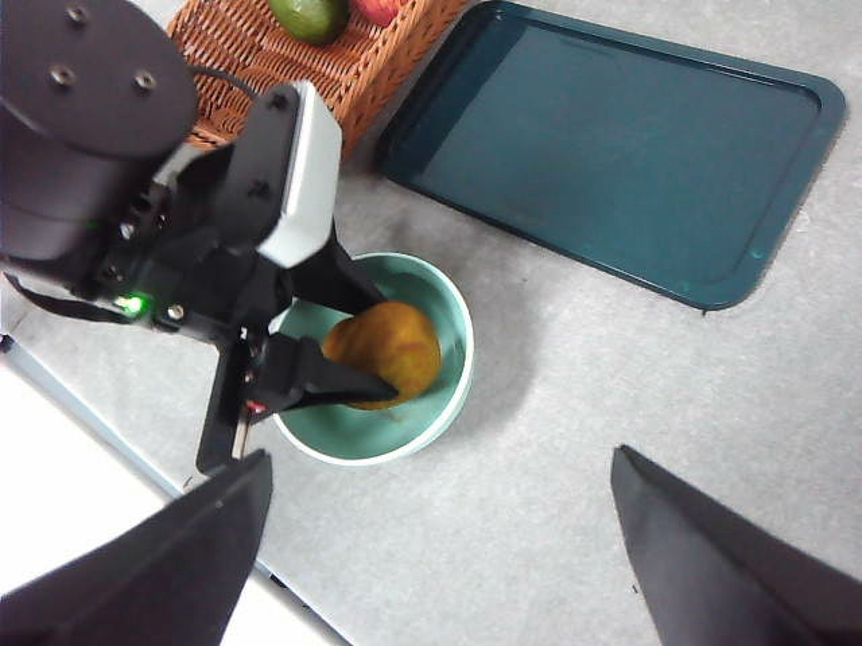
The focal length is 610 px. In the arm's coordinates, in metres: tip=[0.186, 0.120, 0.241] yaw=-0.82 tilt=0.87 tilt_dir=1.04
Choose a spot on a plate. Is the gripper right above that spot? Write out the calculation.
Plate: at (614, 141)
Going straight down, the gripper lands at: (575, 559)
Offset right in the image ≈ 0.049 m
Offset up in the image ≈ 0.250 m
Image right, in the arm's axes = (cos(yaw), sin(yaw)) = (cos(-0.82), sin(-0.82)) = (0.682, -0.731)
Image up, in the arm's axes = (-sin(yaw), cos(yaw)) = (0.731, 0.682)
Move = offset right * image right + offset up * image up = 0.049 * (0.682, -0.731) + 0.250 * (0.731, 0.682) = (0.216, 0.135) m
New position = tip + move = (0.186, 0.120) + (0.216, 0.135) = (0.402, 0.255) m
Distance to move = sqrt(0.216^2 + 0.135^2) = 0.255 m
Lined up (within 0.02 m)? 0.255 >= 0.02, so no
